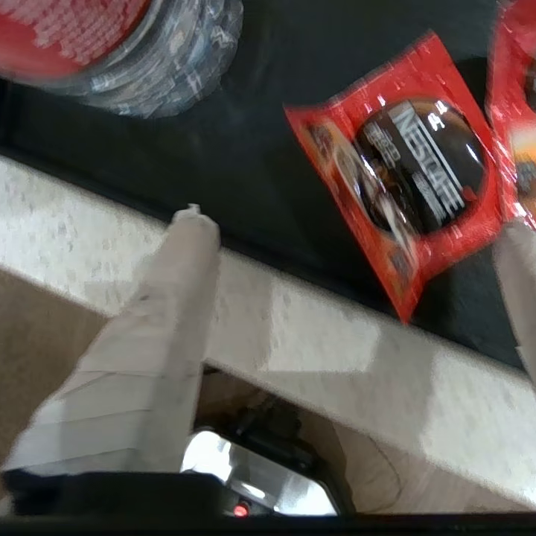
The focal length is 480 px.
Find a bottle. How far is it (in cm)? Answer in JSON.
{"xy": [129, 54], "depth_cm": 10.8}
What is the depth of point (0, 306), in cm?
107.0
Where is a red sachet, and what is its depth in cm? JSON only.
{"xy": [397, 136], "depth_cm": 14.1}
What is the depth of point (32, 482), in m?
0.06
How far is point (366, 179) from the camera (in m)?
0.14
